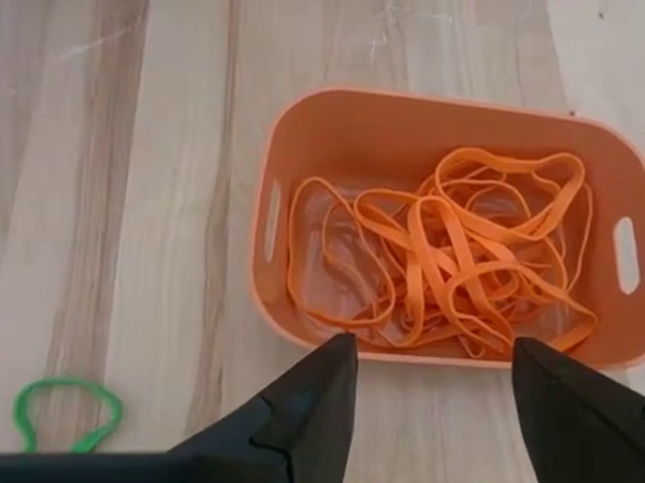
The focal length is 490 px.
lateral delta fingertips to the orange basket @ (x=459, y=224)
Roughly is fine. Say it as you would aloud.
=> right by seventeen millimetres
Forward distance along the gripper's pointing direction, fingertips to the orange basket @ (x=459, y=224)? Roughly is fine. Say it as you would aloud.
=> one hundred millimetres
